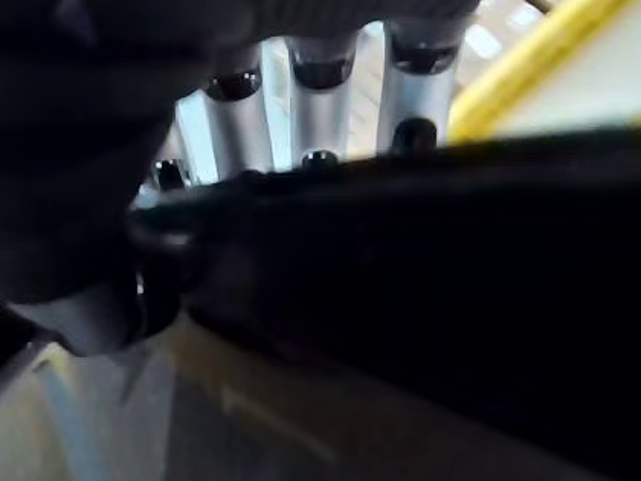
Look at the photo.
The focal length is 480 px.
[INFO] pixel (48, 445) distance from lens (centimeters): 10
[INFO] pixel (360, 406) depth from viewpoint (centimeters): 9
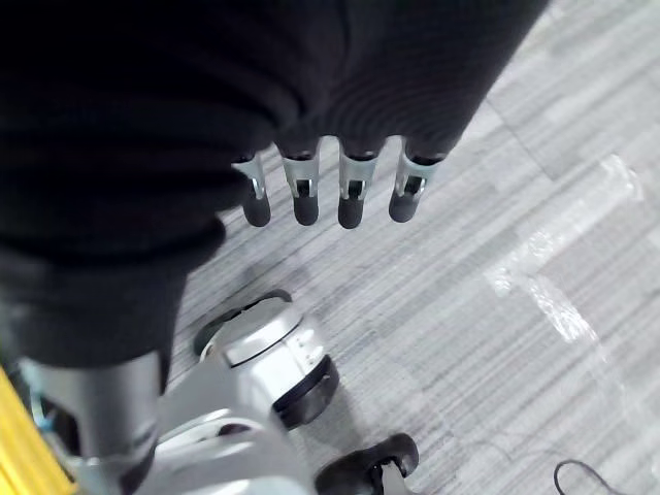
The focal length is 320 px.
[INFO] pixel (573, 152) distance from lens (centimeters): 63
[INFO] pixel (517, 167) depth from viewpoint (centimeters): 63
